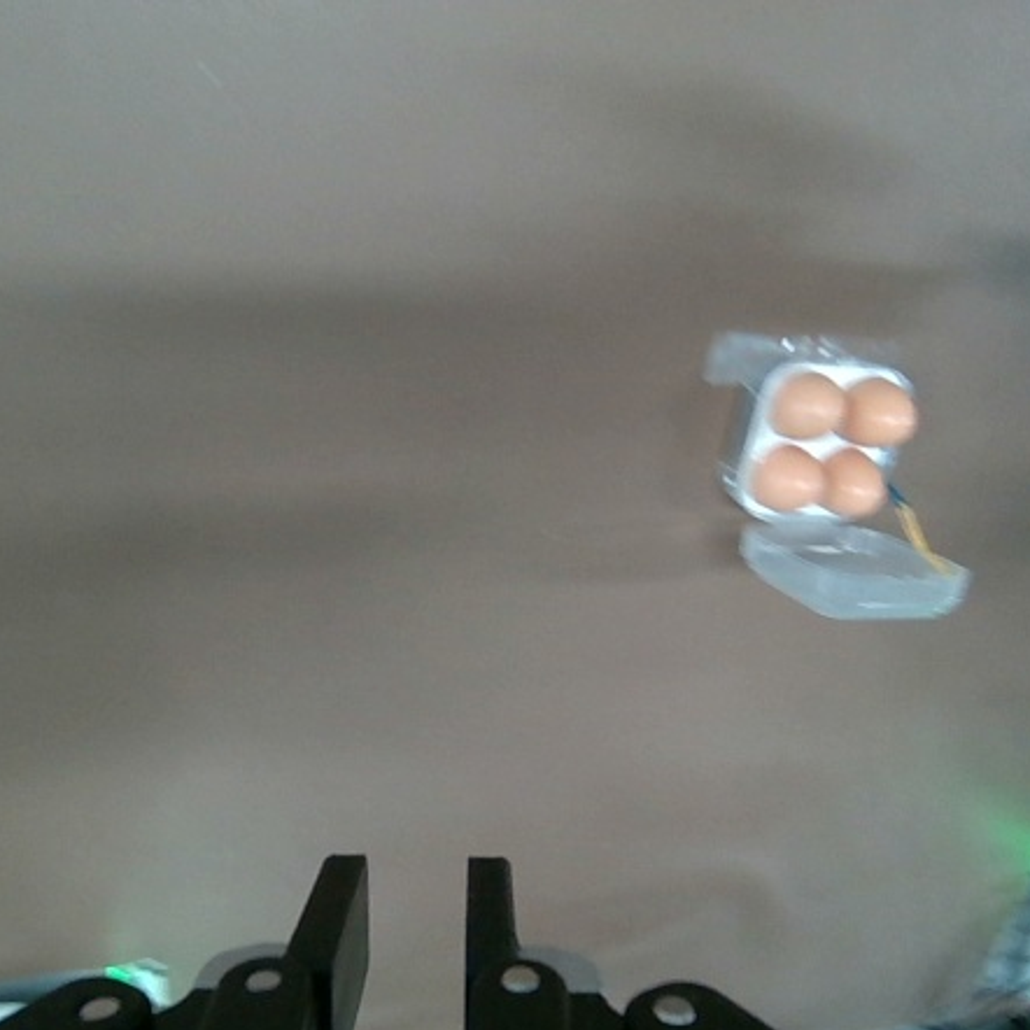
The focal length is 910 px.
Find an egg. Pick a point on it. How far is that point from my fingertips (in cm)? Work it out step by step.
Where the fingertips would meet: pixel (416, 910), depth: about 16.4 cm
Egg: pixel (788, 476), depth: about 53.5 cm
Ahead = object depth - fingertip depth = 53.5 - 16.4 = 37.1 cm
Right of the fingertips: about 19.7 cm
Down from the fingertips: about -11.7 cm
Distance = sqrt(ahead^2 + right^2 + down^2) = sqrt(37.1^2 + 19.7^2 + (-11.7)^2) = 43.6 cm
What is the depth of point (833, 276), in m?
0.540
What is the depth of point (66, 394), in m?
0.460
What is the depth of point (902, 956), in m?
0.900
